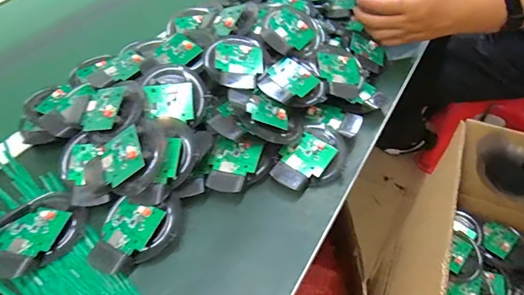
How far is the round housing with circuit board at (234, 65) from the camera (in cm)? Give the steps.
Edges: (203, 62), (264, 62)
Physical span ≈ 7.9 cm
Span in the image = 264 - 203 = 61 px
Focal length ≈ 340 px
Distance from the camera = focal length × physical span / span in the image = 340 × 7.9 / 61 = 44.0 cm
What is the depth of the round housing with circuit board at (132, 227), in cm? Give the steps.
Edges: (100, 230), (182, 229)
Physical span ≈ 8.6 cm
Span in the image = √((182 - 100)² + (230 - 229)²) = 82 px
Distance from the camera = focal length × physical span / span in the image = 340 × 8.6 / 82 = 35.7 cm
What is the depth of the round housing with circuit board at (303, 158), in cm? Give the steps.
Edges: (272, 167), (342, 167)
Physical span ≈ 8.7 cm
Span in the image = 342 - 272 = 70 px
Distance from the camera = focal length × physical span / span in the image = 340 × 8.7 / 70 = 42.3 cm
